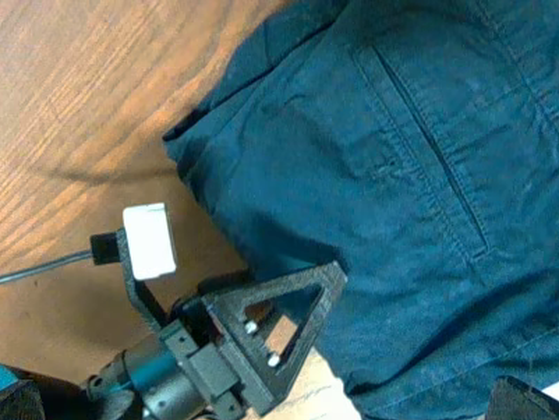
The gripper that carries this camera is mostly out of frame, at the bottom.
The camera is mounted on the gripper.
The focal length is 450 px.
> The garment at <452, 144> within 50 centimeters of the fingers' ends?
yes
